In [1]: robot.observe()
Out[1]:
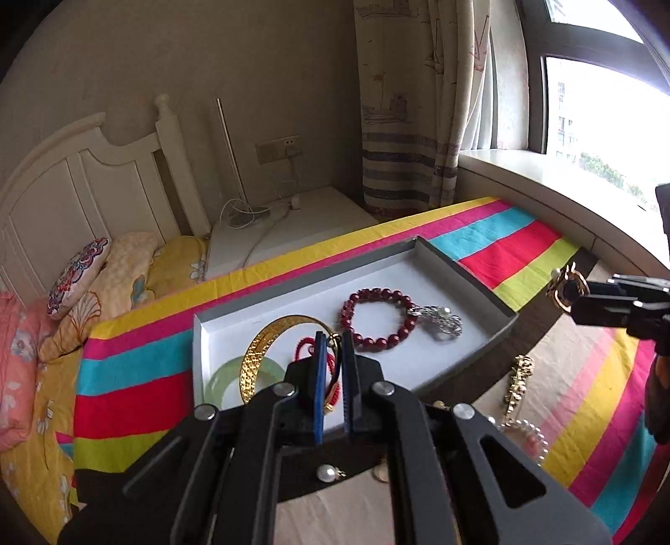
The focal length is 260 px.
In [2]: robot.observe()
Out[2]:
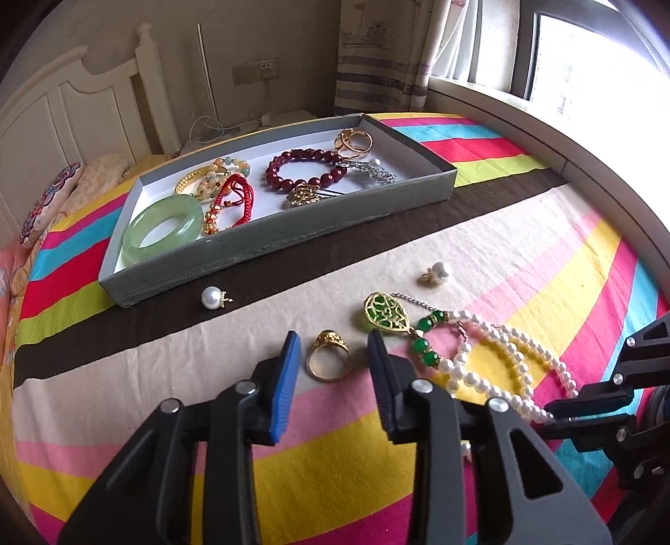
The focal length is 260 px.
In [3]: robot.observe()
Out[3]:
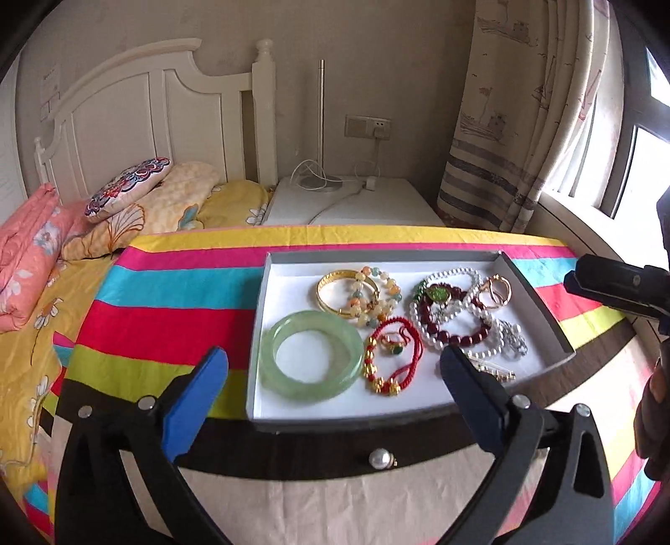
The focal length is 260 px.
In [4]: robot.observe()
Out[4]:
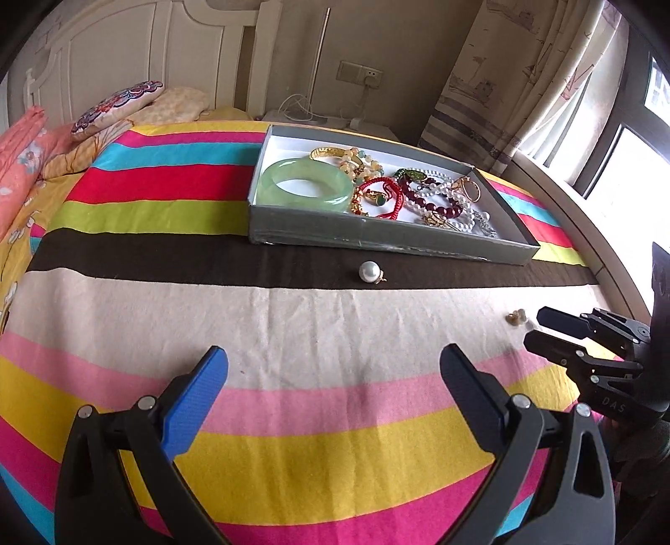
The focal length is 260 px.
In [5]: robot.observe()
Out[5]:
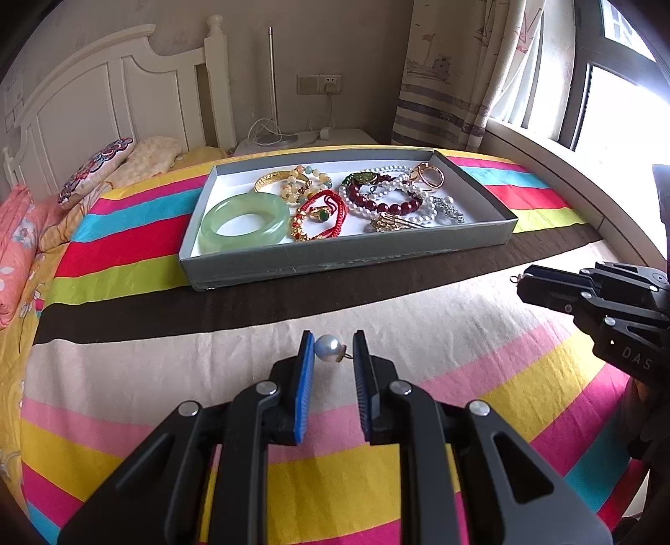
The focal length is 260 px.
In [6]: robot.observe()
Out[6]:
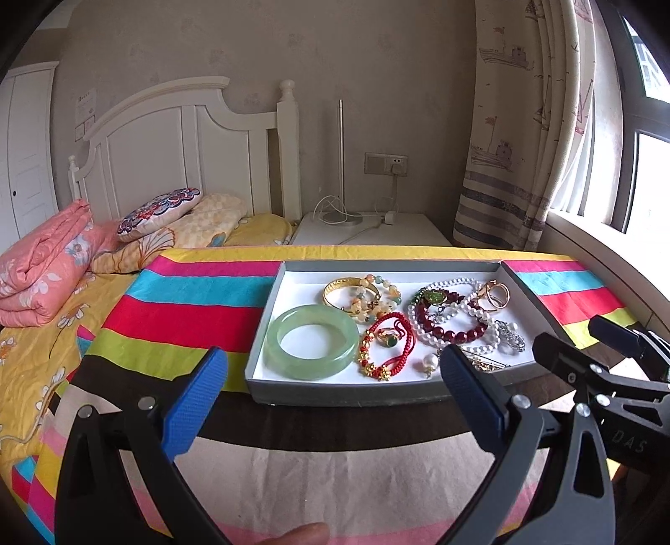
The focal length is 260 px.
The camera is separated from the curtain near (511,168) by 60 cm.
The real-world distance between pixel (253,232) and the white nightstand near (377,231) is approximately 43 cm.
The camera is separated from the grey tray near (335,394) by 16 cm.
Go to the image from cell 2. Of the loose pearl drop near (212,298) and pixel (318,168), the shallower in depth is the loose pearl drop near (212,298).
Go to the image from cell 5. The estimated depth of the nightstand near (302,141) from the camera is 81 cm.
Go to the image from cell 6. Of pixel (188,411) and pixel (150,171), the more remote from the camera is pixel (150,171).
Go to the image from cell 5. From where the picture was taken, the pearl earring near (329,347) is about 12 cm away.
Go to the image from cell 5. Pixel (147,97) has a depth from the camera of 61 cm.
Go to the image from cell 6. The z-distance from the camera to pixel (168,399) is 7 cm.
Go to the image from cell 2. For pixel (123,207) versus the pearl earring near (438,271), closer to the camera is the pearl earring near (438,271).
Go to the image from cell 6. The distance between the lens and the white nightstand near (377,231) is 85 cm.
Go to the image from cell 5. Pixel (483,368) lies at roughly 13 cm from the camera.
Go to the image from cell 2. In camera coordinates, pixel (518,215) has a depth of 20 cm.
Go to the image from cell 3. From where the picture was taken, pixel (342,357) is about 19 cm away.
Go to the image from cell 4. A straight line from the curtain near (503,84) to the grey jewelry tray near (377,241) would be 82 cm long.
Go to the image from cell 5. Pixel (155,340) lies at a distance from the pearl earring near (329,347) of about 12 cm.
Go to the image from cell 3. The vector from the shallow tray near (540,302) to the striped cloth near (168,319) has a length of 39 cm.
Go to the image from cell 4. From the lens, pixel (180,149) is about 24 cm away.
